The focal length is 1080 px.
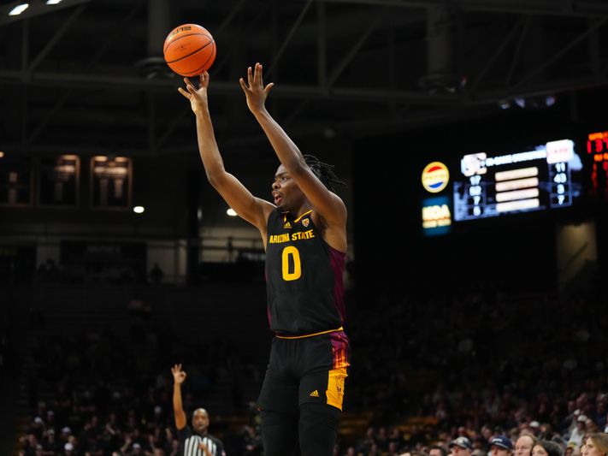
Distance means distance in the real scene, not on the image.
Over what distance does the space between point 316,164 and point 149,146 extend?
81.9ft

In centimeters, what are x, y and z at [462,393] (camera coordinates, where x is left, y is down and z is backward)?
(-398, 415, -2711)

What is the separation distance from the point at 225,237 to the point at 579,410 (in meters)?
21.4

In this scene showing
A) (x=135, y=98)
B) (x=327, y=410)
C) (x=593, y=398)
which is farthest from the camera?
(x=135, y=98)

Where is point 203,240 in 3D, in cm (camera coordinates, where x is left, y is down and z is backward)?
(370, 47, -3946)

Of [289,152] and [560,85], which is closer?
[289,152]

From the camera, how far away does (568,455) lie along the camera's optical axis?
14974mm

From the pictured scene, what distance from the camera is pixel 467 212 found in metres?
26.6

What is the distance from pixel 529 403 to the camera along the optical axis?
79.1 feet

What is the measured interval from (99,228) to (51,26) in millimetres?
11264

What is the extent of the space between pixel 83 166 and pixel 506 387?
19737 mm

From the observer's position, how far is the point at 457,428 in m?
23.3

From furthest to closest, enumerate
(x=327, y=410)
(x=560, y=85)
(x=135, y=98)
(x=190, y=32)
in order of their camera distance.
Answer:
(x=135, y=98) > (x=560, y=85) > (x=190, y=32) > (x=327, y=410)

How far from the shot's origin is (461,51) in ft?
89.2

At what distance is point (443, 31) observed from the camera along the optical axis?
77.1ft

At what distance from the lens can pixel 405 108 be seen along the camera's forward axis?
29.5m

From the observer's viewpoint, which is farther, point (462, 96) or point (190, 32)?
point (462, 96)

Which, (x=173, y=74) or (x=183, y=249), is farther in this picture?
(x=183, y=249)

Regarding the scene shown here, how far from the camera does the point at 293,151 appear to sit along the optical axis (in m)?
5.94

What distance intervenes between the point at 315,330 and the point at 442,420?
65.5ft

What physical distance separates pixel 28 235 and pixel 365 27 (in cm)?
1568

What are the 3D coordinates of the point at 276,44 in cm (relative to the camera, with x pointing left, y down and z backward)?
(73, -490, -2872)

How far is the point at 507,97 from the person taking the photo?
25.4 meters
